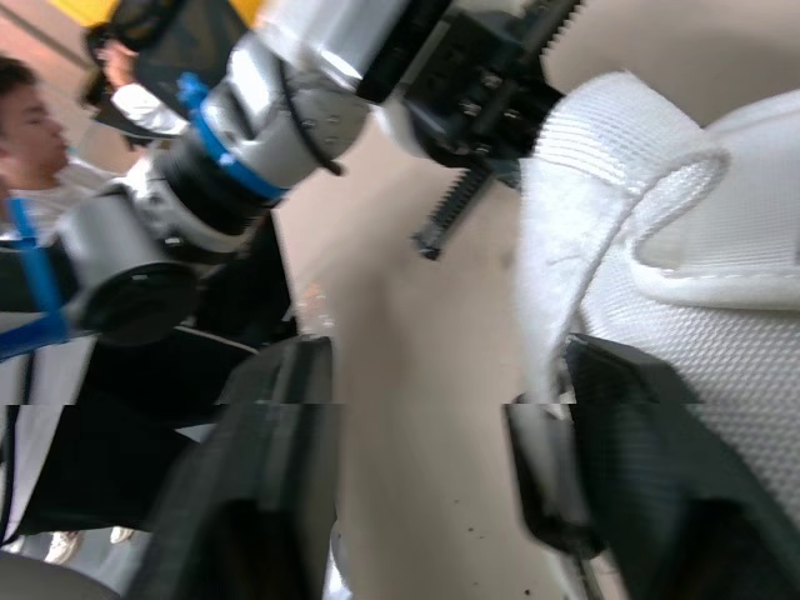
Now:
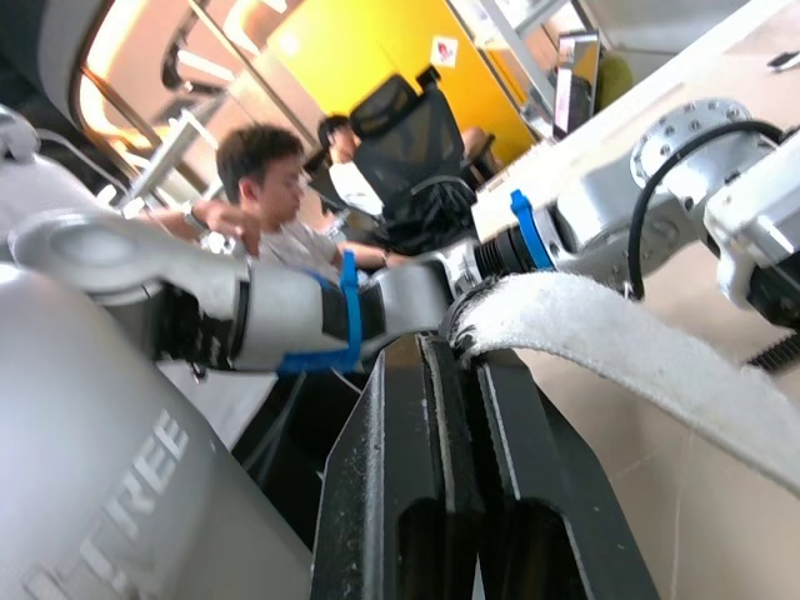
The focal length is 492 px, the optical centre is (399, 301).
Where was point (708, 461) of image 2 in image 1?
[440, 314]
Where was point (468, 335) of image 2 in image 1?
moved
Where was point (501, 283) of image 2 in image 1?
moved
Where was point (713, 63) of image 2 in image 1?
out of view
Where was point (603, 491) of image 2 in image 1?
on the gripper
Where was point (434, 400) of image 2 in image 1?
on the gripper
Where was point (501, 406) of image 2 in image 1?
on the gripper
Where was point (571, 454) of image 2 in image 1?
on the gripper
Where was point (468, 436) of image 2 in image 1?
on the gripper
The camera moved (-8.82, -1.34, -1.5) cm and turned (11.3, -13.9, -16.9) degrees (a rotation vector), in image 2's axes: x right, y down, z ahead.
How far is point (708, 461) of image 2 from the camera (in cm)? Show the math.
Same point in image 1: (440, 314)
Lens distortion: small
Without the rotation = (440, 314) rotated by (-11.3, 13.9, 16.9) degrees = (546, 446)
Parallax in x = 546 − 708 = -162 px
Pixels from centre = 546 − 399 = 147 px
Depth = (focal length × move right − pixels from centre × move ahead) / parallax = (492 × (-8.82) − 147 × (-1.5)) / (-162) = (-4339.44 − (-220.5)) / (-162) = -4118.94 / (-162) = 25.4 cm
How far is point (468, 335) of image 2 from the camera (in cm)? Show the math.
Same point in image 1: it moved, so can't triangulate
Depth ≈ 7.7 cm
